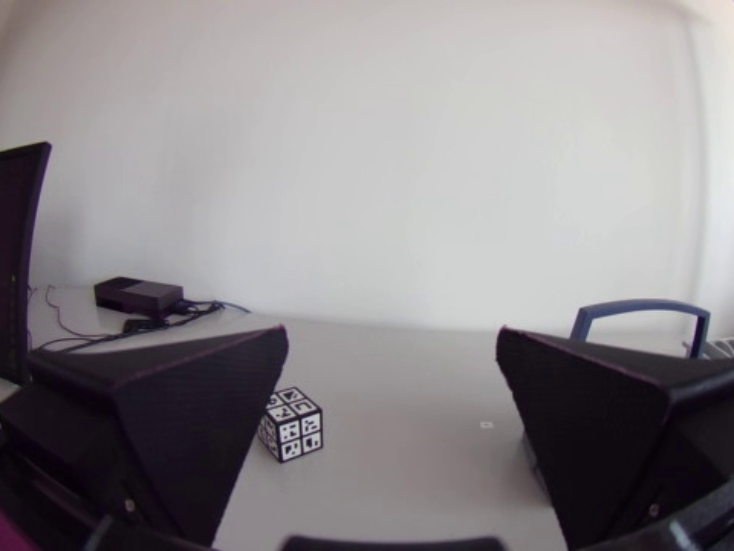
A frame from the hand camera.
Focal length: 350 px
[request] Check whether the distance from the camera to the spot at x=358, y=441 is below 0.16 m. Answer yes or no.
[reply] No
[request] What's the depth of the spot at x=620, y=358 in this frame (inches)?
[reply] 2.3 in
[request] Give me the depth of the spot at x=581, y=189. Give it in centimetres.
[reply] 71.6 cm
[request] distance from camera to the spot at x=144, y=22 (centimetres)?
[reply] 69.1 cm
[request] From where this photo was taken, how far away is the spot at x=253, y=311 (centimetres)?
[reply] 84.7 cm
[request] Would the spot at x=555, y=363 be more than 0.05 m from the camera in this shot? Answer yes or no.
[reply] Yes
